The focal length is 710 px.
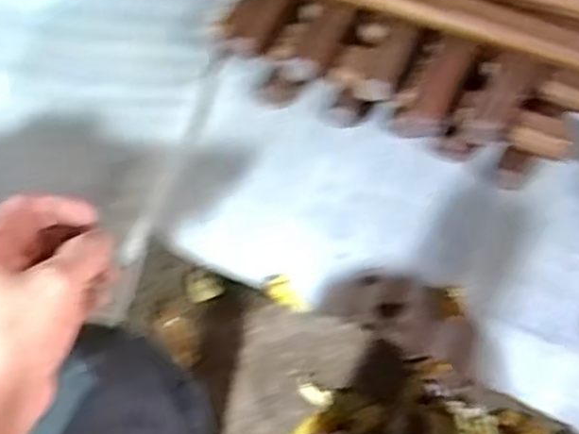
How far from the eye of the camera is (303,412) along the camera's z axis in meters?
0.946

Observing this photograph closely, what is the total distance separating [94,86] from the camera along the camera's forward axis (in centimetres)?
112.8

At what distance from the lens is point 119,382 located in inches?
18.88

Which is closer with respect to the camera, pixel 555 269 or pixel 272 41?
pixel 555 269

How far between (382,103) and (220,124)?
243 mm

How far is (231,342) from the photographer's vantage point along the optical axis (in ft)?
3.424

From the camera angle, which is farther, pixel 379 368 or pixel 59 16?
pixel 59 16

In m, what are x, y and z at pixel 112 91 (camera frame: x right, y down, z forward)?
(-0.265, -0.191, 1.119)

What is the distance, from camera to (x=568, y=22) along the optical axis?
990mm

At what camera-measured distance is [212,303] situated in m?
1.065

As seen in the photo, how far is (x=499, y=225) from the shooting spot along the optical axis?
903 mm

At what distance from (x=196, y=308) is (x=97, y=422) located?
597 mm

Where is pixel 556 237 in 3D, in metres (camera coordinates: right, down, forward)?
(0.345, 0.026, 0.879)

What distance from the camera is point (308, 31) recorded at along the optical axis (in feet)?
3.412

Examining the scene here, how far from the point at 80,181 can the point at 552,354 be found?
64.7cm

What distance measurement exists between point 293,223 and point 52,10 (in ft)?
1.970

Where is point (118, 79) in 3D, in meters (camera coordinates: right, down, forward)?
(-0.259, -0.211, 1.130)

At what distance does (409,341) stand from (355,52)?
420 millimetres

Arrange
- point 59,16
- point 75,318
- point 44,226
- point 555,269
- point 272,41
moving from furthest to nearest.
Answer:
1. point 59,16
2. point 272,41
3. point 555,269
4. point 44,226
5. point 75,318

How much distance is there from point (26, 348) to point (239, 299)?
692mm

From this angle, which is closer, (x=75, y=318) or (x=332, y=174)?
(x=75, y=318)

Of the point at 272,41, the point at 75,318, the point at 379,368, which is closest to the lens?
the point at 75,318

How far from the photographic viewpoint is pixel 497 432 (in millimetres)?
901
